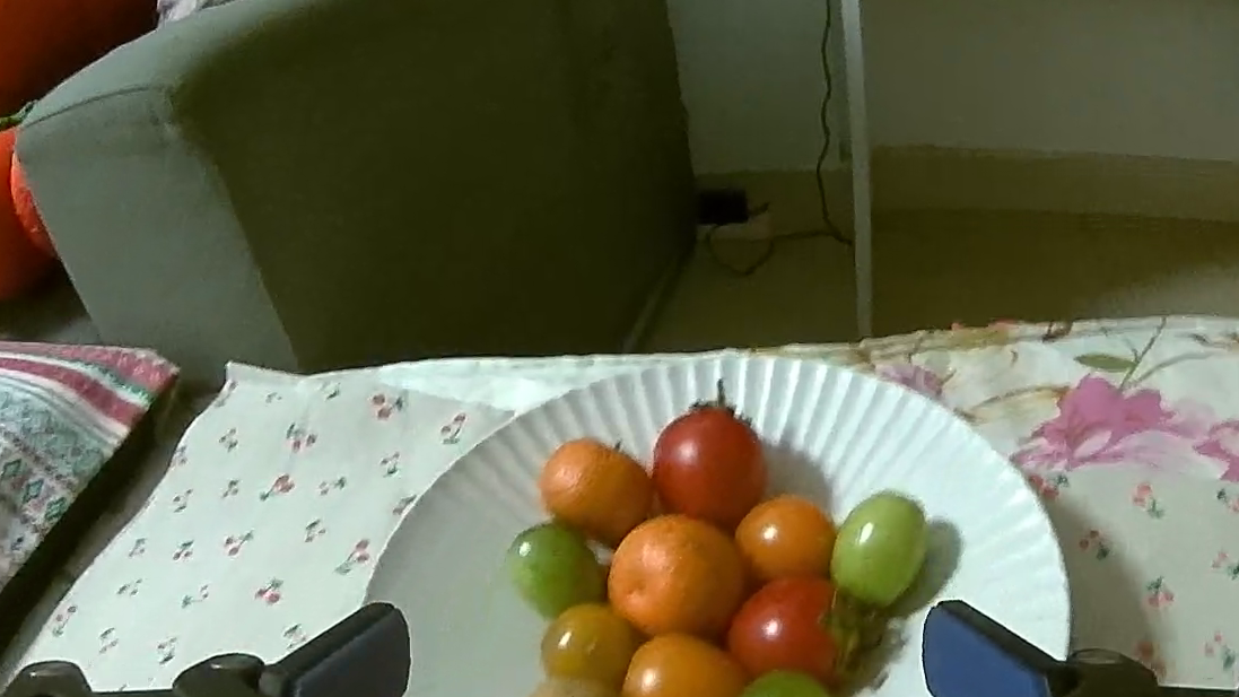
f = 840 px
(1) Direction in the image for moving the green fruit located at 882,542 to the white ribbed plate located at 844,435? Answer up or down.
Solution: up
(2) Is the green fruit located at 882,542 narrow enough for gripper fingers that max out at 10 millimeters?
Solution: no
(3) Can you confirm whether the tomato located at 706,455 is wider than 20 millimeters?
Solution: yes
(4) In the wrist camera's frame, what's the left/right, up/down and forward/back translation from the tomato located at 706,455 to the white ribbed plate located at 844,435? Answer in mm.
Solution: 49 millimeters right, 6 millimeters up and 22 millimeters forward
(5) Right or left? Which way must the green fruit located at 882,542 be moved for it to appear horizontally centred in the photo?
Solution: left
